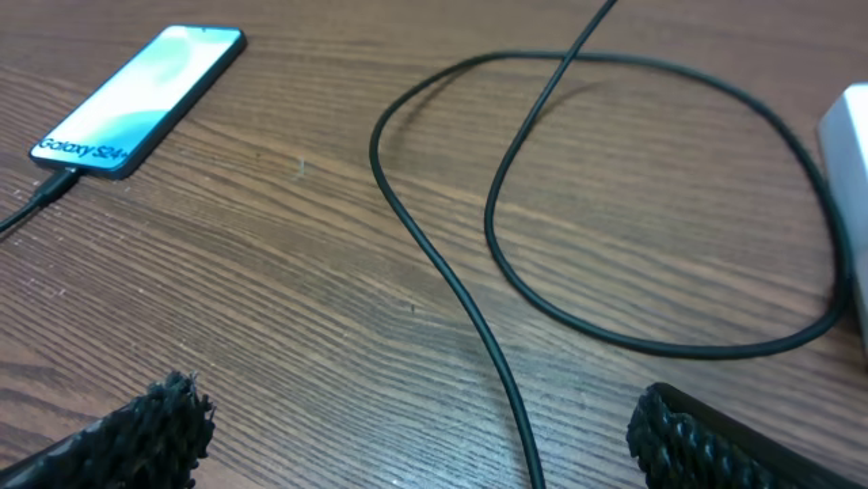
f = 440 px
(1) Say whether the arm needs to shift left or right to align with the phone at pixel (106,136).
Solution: left
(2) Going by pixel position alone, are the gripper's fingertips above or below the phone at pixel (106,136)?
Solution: below
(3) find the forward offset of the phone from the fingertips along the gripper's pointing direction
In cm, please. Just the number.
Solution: 21.6
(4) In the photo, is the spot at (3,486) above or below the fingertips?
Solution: below
